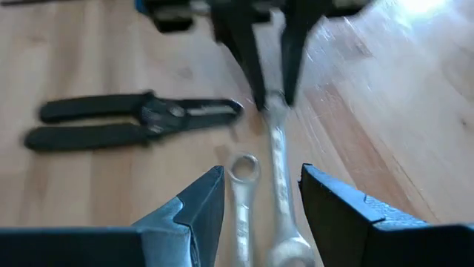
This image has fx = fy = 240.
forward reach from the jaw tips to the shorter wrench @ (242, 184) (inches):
2
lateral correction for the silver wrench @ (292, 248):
right
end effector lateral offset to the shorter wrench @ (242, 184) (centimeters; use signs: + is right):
-1
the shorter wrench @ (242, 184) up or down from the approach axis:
down
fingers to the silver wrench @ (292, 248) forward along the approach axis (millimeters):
11
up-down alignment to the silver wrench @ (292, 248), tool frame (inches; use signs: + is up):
-2
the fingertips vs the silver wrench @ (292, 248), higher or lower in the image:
higher
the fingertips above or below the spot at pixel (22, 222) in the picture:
above
